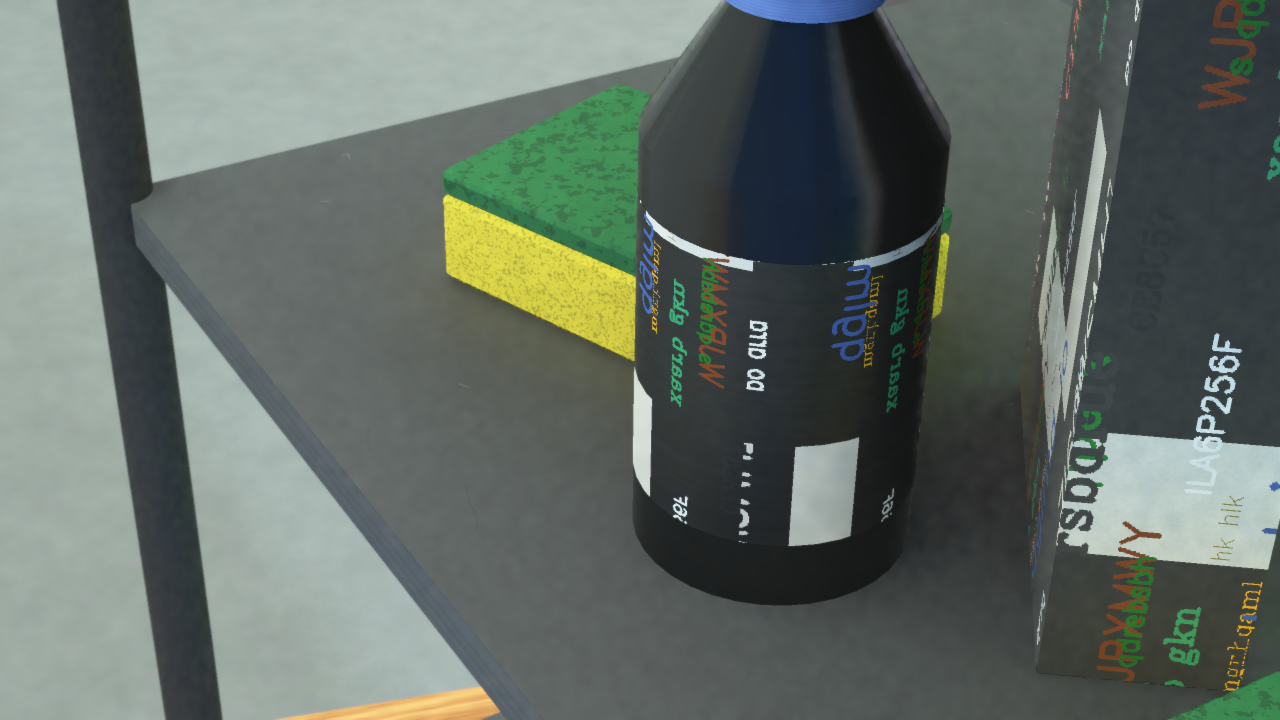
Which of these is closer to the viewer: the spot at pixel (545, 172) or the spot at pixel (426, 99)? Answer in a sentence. In the comparison between the spot at pixel (545, 172) and the spot at pixel (426, 99), the closer to the camera is the spot at pixel (545, 172).
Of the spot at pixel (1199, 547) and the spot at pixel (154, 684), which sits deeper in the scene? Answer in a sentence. Seen from the camera, of the spot at pixel (1199, 547) and the spot at pixel (154, 684) the further one is the spot at pixel (154, 684).
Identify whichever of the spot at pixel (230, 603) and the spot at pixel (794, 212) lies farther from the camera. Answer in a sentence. For the spot at pixel (230, 603) versus the spot at pixel (794, 212), the deeper object is the spot at pixel (230, 603).
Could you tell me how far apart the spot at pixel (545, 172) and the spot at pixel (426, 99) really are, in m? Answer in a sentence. Going straight from the spot at pixel (545, 172) to the spot at pixel (426, 99) covers 2.325m.
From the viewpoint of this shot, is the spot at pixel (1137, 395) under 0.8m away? yes
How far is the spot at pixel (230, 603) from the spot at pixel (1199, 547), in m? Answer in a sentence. The straight-line distance between the spot at pixel (230, 603) and the spot at pixel (1199, 547) is 1.595m.
